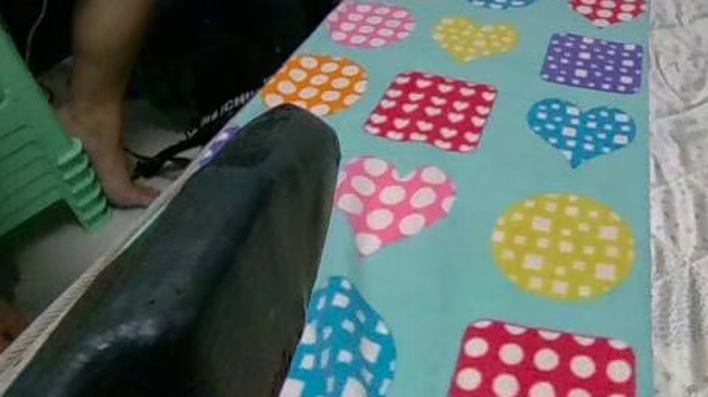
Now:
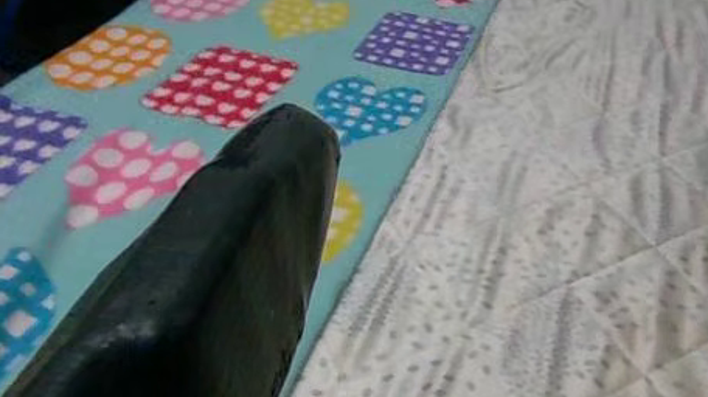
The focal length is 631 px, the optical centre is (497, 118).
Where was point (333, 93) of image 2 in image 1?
[540, 115]
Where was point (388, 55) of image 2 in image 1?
[574, 75]
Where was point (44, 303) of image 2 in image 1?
[377, 329]
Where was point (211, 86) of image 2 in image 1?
[424, 111]
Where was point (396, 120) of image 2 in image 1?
[613, 138]
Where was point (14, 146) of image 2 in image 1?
hidden
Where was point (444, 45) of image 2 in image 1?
[621, 64]
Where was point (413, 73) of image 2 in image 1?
[605, 93]
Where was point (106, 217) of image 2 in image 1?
[388, 245]
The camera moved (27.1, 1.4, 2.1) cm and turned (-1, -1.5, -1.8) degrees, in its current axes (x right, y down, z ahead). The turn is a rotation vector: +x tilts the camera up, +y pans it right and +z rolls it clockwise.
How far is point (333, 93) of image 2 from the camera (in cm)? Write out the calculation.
In image 1: (540, 115)
Lens distortion: small
Corrected for the turn = (540, 115) rotated by (1, 1.5, 1.8) degrees = (557, 106)
Disparity in x = 557 - 333 = 224 px
Pixels from centre = 557 - 497 = 60 px
Depth = (focal length * move right - pixels from centre * move ahead) / disparity = (631 * 27.1 - 60 * 2.1) / 224 = (17100.1 - 126) / 224 = 16974.1 / 224 = 75.8 cm
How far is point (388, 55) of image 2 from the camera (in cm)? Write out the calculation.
In image 1: (574, 75)
Lens distortion: small
Corrected for the turn = (574, 75) rotated by (1, 1.5, 1.8) degrees = (592, 66)
Disparity in x = 592 - 388 = 204 px
Pixels from centre = 592 - 497 = 95 px
Depth = (focal length * move right - pixels from centre * move ahead) / disparity = (631 * 27.1 - 95 * 2.1) / 204 = (17100.1 - 199.5) / 204 = 16900.6 / 204 = 82.8 cm
